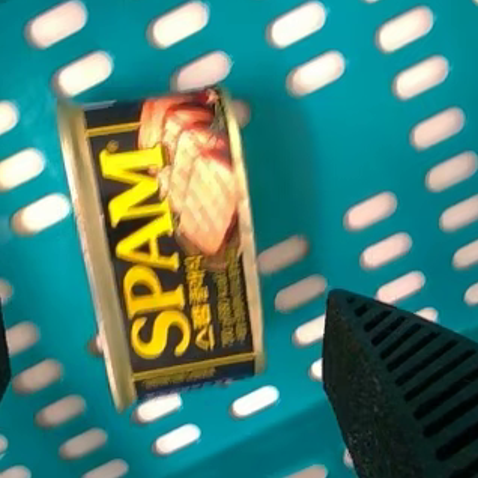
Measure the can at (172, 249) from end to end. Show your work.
Physical size ~ 8.7 cm
Endpoints: (143, 99), (199, 385)
Size in pixels = sqrt((199 - 143)**2 + (385 - 99)**2) = 291 px
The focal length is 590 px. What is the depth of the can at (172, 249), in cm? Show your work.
Depth = focal length * physical size / size in pixels = 590 * 8.7 / 291 = 17.6 cm
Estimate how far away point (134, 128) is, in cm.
16.2
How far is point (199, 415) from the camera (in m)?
0.249
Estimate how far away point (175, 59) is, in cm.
20.4
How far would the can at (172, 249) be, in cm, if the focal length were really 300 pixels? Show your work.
Depth = focal length * physical size / size in pixels = 300 * 8.7 / 291 = 9.0 cm
